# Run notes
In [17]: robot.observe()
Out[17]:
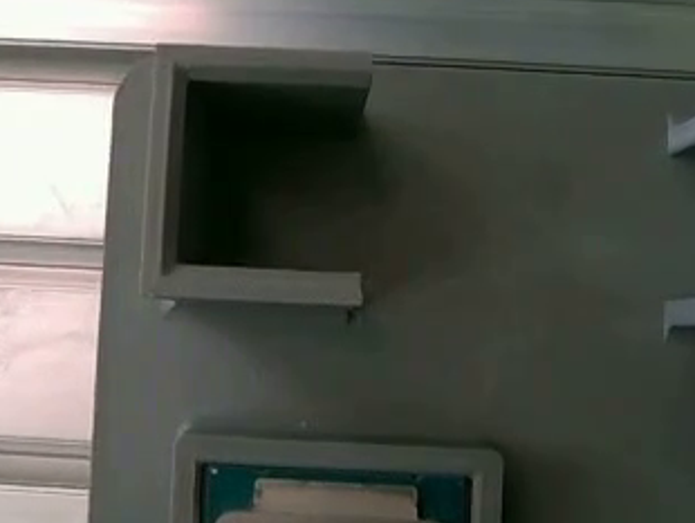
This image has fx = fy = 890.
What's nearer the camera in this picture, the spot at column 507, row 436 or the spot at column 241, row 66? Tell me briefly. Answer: The closer one is the spot at column 241, row 66.
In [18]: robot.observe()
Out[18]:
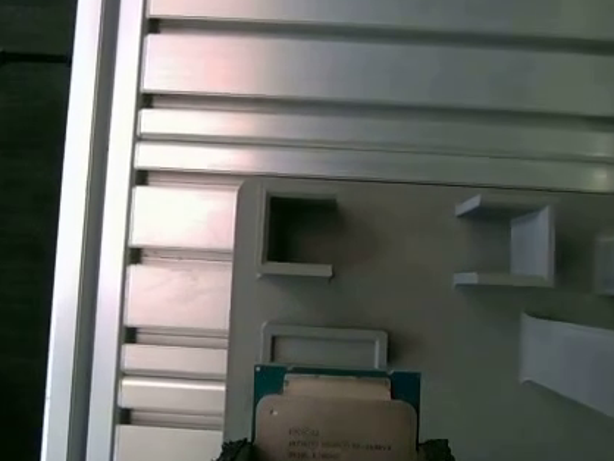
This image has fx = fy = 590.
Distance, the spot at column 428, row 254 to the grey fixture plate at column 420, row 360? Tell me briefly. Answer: approx 2 inches
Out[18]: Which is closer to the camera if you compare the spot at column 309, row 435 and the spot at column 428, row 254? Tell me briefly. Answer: The spot at column 309, row 435, by the look of it.
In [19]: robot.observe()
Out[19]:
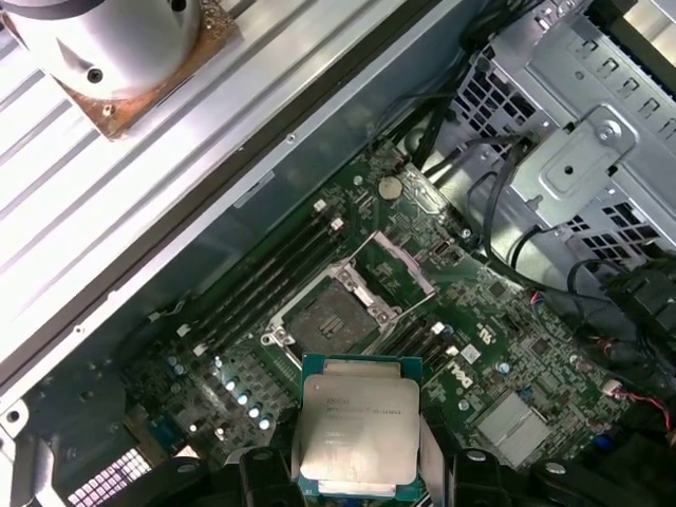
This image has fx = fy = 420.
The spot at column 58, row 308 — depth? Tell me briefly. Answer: The spot at column 58, row 308 sits about 8 inches away.
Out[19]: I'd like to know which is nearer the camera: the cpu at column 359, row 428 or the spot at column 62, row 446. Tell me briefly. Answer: Pretty sure it's the cpu at column 359, row 428.
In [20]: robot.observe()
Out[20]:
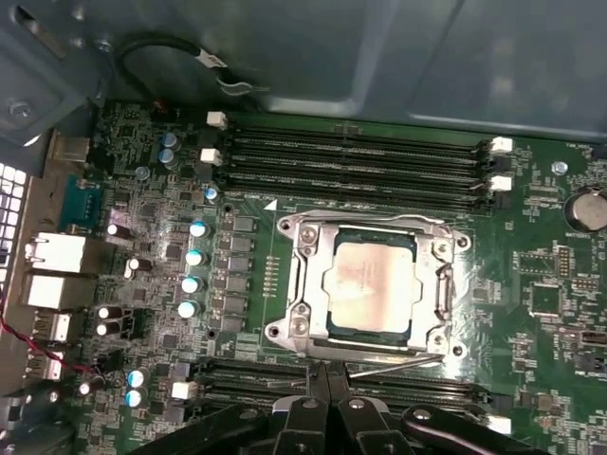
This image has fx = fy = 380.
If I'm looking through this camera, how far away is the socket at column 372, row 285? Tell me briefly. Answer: The socket at column 372, row 285 sits about 7 inches away.
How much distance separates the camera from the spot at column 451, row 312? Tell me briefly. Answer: It's roughly 7 inches from the lens.
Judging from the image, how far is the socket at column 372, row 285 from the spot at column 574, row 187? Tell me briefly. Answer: It comes to 5 inches.
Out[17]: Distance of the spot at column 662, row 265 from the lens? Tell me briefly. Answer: Depth: 7 inches.
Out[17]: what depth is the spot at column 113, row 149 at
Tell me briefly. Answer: Roughly 7 inches from the viewpoint.
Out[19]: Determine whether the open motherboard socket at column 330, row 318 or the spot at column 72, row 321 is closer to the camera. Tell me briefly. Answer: The spot at column 72, row 321, it seems.
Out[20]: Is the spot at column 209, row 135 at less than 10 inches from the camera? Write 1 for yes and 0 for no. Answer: 1
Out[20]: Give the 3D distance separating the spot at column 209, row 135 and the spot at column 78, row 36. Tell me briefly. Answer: approx 3 inches
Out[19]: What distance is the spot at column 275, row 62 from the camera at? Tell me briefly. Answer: 15 inches or so.
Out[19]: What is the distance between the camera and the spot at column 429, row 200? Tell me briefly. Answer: It's 14 inches away.
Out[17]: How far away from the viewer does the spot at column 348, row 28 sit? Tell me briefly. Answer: Depth: 7 inches.
